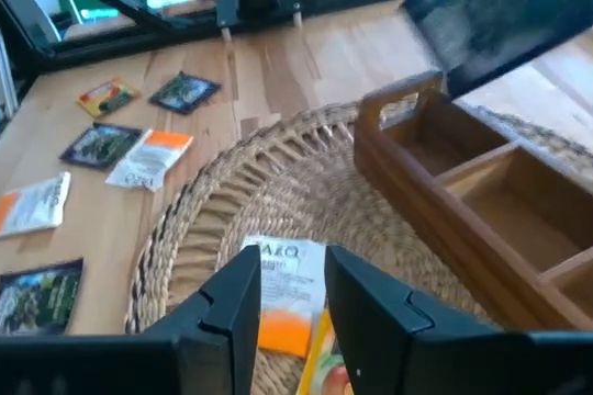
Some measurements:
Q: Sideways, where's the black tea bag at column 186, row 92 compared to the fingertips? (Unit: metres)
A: left 0.110m
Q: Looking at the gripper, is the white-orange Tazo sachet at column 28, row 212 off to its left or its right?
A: left
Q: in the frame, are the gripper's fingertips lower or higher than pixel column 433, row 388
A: higher
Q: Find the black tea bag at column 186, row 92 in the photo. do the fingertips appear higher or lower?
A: lower
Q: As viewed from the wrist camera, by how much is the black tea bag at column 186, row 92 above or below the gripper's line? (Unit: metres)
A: up 0.022m
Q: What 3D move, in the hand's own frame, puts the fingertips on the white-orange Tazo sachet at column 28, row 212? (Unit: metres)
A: left 0.242m, then down 0.078m, then forward 0.221m
